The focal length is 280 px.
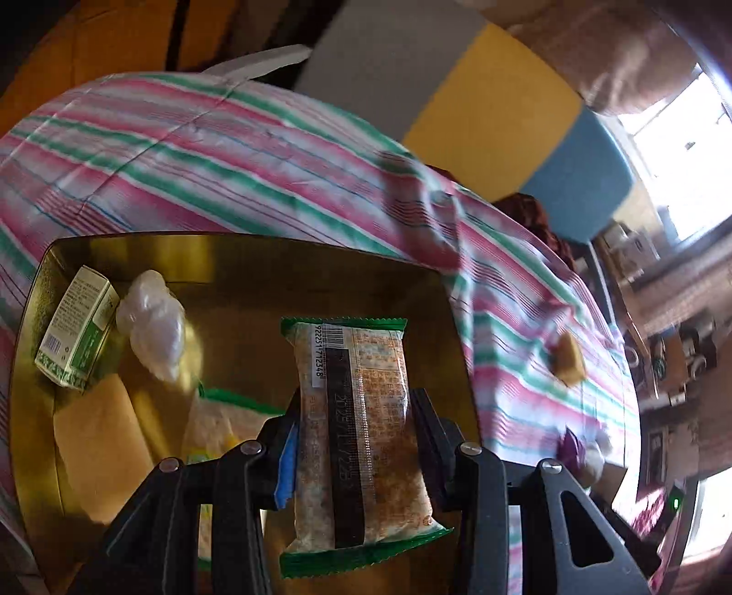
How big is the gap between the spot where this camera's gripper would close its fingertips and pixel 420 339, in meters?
0.088

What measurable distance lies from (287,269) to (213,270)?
0.160 ft

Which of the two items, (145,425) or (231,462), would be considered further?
(145,425)

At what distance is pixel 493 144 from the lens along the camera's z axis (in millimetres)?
630

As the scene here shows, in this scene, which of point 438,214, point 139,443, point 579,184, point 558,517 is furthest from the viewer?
point 579,184

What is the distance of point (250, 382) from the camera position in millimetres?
160

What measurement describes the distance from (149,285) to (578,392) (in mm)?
515

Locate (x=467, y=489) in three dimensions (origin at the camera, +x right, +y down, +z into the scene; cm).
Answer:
(3.0, 4.7, 6.3)

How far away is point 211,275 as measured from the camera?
0.163 meters

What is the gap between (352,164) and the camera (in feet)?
0.931

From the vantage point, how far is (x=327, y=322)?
119 millimetres

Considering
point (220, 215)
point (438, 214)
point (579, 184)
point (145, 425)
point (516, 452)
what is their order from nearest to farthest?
point (145, 425) → point (220, 215) → point (516, 452) → point (438, 214) → point (579, 184)

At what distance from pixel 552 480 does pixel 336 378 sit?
0.084 m

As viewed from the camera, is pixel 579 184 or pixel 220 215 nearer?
pixel 220 215

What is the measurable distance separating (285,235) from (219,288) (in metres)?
0.070

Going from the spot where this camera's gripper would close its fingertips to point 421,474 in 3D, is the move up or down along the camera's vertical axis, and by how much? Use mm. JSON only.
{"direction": "down", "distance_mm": 20}

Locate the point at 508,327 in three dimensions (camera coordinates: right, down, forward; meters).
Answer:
(0.165, 0.009, 0.283)

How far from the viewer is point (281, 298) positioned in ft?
0.620

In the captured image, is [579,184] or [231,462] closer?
[231,462]

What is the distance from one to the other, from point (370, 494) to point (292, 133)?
1.116ft

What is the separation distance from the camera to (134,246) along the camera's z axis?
12.1cm

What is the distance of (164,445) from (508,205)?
0.681 meters

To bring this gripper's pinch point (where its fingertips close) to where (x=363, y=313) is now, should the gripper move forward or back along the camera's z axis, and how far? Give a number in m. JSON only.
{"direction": "forward", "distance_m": 0.080}

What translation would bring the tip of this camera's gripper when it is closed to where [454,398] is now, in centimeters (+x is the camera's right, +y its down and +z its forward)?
(6.1, 1.6, 3.8)

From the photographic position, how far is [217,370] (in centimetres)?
15.4

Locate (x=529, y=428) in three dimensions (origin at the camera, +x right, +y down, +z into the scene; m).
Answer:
(0.180, 0.116, 0.244)

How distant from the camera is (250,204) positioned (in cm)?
21.2
